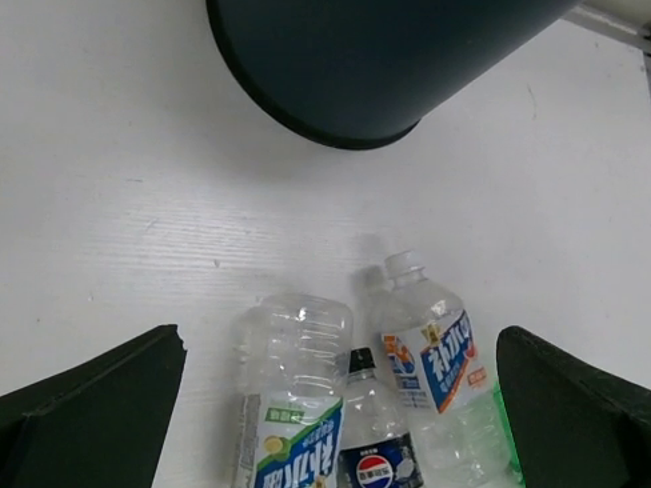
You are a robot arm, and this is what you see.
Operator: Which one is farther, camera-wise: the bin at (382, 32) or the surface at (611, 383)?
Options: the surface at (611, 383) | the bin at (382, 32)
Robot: the bin at (382, 32)
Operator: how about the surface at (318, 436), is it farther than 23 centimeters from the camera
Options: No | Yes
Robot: Yes
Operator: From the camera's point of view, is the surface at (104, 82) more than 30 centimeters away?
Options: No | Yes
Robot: Yes
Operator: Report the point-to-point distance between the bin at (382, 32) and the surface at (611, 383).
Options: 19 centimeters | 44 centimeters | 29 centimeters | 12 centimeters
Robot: 29 centimeters
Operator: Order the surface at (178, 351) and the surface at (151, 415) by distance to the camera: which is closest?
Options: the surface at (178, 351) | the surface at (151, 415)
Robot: the surface at (151, 415)
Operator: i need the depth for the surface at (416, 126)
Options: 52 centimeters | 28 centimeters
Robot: 52 centimeters
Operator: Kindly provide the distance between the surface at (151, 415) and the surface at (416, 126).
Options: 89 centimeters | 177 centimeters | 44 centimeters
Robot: 44 centimeters
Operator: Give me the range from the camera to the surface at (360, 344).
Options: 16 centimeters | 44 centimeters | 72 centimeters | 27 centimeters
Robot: 44 centimeters
